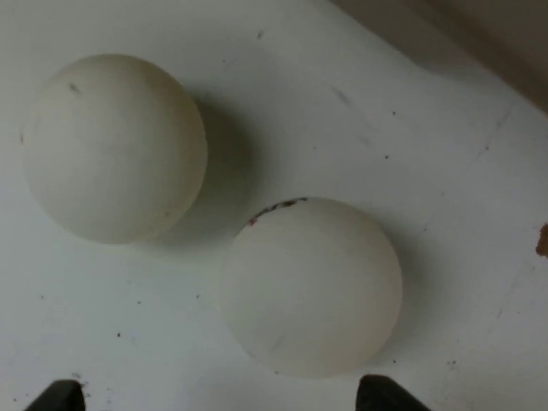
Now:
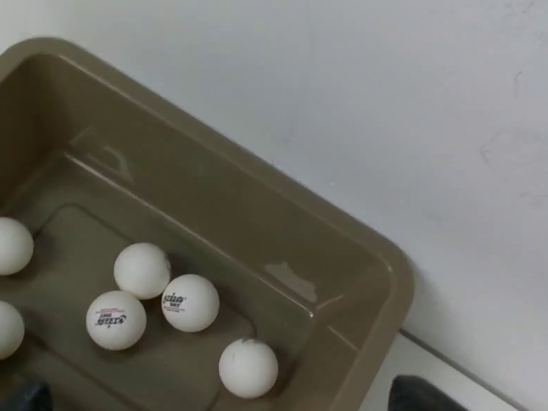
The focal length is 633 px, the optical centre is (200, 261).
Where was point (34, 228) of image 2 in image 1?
out of view
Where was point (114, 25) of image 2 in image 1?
out of view
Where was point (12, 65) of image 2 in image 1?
out of view
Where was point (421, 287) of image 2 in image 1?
out of view
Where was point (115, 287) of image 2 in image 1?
out of view
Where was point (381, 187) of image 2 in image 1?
out of view
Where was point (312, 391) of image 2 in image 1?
out of view
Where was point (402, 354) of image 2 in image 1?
out of view
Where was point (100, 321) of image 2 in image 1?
out of view
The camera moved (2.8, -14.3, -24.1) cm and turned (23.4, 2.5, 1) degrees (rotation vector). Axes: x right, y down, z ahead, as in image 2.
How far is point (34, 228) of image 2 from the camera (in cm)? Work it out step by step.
Same point in image 1: out of view, so can't triangulate
Estimated depth ≈ 45.0 cm
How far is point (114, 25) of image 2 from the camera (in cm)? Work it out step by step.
Same point in image 1: out of view, so can't triangulate
Estimated depth ≈ 37.3 cm
